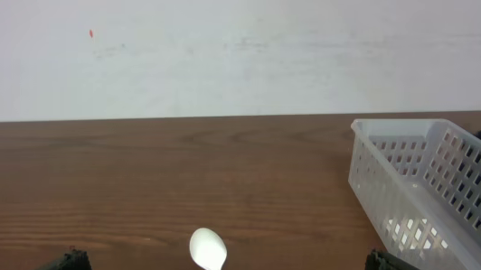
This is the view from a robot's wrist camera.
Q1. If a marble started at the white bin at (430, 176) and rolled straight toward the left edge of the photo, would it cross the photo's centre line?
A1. Yes

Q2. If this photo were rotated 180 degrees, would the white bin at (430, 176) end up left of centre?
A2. Yes

